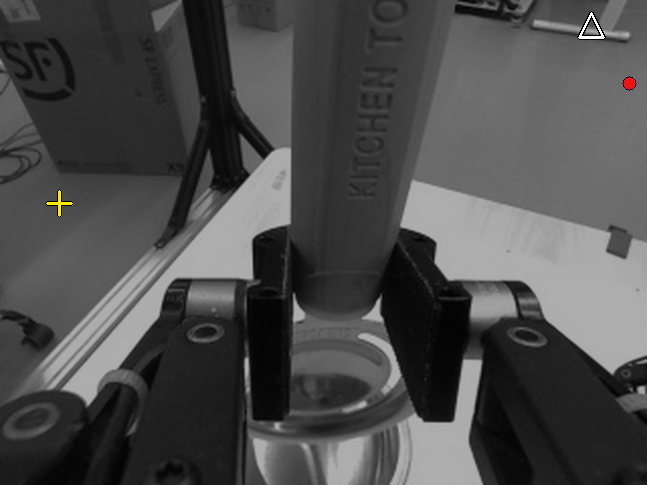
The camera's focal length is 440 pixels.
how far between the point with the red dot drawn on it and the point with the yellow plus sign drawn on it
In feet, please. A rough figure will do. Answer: 8
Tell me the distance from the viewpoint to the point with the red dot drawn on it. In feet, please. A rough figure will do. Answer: 7
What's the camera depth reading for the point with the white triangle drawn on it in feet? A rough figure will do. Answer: 8
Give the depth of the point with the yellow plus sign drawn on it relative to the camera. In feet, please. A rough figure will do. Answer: 5
